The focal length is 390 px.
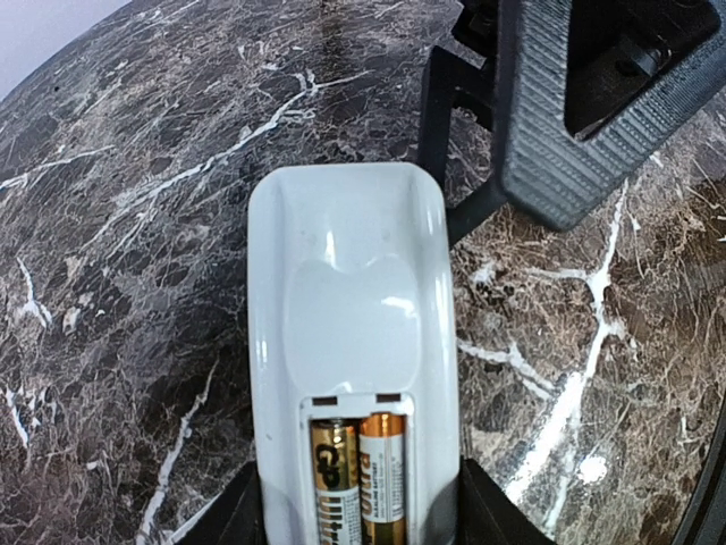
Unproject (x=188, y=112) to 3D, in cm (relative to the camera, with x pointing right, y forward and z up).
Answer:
(-11.8, 24.6, 11.5)

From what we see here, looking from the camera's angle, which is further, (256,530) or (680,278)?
(680,278)

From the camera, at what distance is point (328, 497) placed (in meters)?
0.076

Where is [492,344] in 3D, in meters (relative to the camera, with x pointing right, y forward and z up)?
(0.064, 0.169, -0.032)

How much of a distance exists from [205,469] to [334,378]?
111mm

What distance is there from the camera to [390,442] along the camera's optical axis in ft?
0.256

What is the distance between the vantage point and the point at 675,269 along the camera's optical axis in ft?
0.595

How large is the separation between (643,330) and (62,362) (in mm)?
315

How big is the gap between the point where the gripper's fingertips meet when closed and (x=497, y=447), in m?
0.085

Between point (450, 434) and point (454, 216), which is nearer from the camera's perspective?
point (450, 434)

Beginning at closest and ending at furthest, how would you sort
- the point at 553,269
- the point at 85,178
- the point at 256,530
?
the point at 256,530 < the point at 553,269 < the point at 85,178

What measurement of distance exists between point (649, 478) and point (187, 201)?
29.0cm

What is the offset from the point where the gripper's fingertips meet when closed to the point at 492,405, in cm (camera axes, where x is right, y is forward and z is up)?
(5.9, 6.5, -0.4)

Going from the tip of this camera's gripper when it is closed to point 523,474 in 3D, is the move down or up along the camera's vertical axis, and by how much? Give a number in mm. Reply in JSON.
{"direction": "down", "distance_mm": 32}

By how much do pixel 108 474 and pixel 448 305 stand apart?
0.175 metres

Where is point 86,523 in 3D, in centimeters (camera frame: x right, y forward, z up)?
(-13.1, 13.2, -12.2)

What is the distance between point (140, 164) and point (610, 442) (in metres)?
0.316

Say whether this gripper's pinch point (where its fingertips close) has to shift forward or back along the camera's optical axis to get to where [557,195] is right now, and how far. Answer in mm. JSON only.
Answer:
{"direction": "back", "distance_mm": 38}

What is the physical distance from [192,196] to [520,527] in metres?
0.219

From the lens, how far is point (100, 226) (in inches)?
8.10

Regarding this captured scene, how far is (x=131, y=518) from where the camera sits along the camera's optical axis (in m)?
0.136

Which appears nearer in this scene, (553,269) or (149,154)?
(553,269)

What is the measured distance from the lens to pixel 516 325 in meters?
0.173

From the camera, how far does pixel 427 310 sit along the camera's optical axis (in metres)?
0.085

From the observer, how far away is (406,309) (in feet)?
0.278

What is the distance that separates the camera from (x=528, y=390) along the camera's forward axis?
15.9 centimetres

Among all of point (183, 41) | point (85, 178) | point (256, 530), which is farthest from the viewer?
point (183, 41)
